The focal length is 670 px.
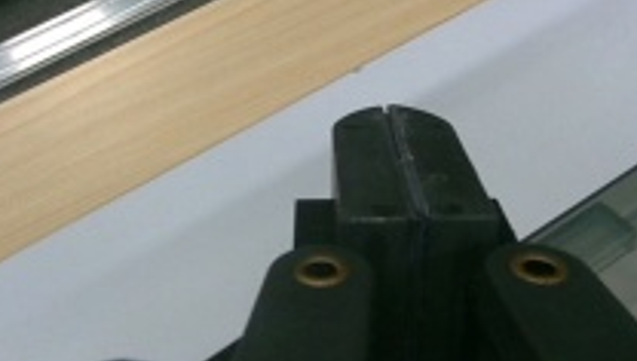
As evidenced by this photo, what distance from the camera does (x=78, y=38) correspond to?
1.097 m

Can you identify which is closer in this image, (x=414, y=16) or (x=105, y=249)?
(x=105, y=249)

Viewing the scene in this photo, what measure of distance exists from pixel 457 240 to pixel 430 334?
0.013m

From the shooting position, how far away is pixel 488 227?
0.268ft

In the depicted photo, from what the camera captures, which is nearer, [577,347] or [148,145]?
[577,347]

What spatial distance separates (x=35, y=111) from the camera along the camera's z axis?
0.343 m

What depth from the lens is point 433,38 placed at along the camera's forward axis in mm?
329

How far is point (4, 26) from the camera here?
1.214 metres

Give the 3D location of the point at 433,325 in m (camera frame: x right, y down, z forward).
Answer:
(0.014, 0.018, 0.084)

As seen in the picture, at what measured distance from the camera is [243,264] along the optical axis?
0.282m

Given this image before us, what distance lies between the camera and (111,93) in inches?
13.66

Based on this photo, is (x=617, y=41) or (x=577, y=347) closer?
(x=577, y=347)

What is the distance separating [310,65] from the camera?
1.150ft

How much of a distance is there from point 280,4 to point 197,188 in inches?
5.14

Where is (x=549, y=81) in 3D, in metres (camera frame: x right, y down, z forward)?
(0.112, -0.048, 0.316)

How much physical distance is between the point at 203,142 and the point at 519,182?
152 mm

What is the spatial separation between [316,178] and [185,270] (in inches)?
2.69

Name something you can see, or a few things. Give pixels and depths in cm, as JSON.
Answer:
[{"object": "light wooden table", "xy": [68, 148], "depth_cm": 33.1}]
